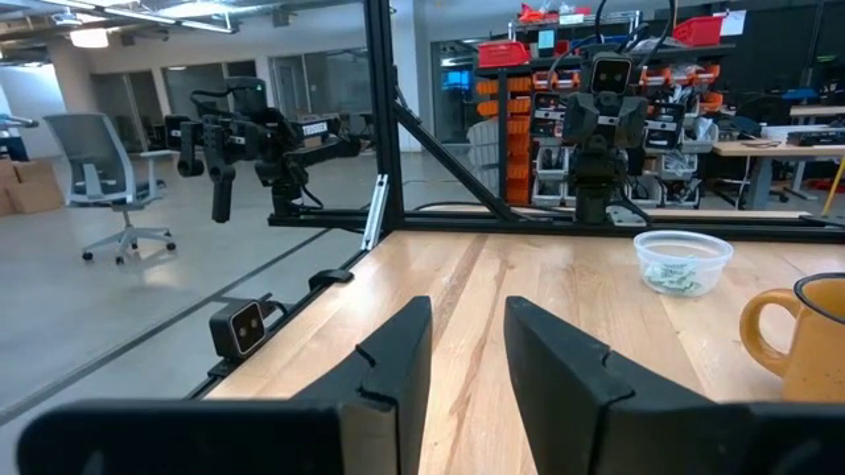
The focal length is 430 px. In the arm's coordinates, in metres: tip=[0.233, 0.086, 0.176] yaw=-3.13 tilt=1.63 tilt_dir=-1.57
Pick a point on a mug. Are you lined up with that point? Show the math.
Mug: pixel (811, 368)
Where the gripper would land if it went straight down: below the picture
Offset right in the picture ~ 0.247 m
Offset up in the picture ~ 0.152 m
Picture right, in the arm's axes = (cos(yaw), sin(yaw)) = (cos(-3.13), sin(-3.13)) = (-1.000, -0.012)
Picture up, in the arm's axes = (-sin(yaw), cos(yaw)) = (0.012, -1.000)
Move = offset right * picture right + offset up * picture up = 0.247 * (-1.000, -0.012) + 0.152 * (0.012, -1.000) = (-0.245, -0.155) m
Goal = tip + move = (0.233, 0.086) + (-0.245, -0.155) = (-0.012, -0.069) m
Distance to move = sqrt((-0.245)**2 + (-0.155)**2) = 0.290 m
Lined up (within 0.02 m)? 0.290 >= 0.02, so no
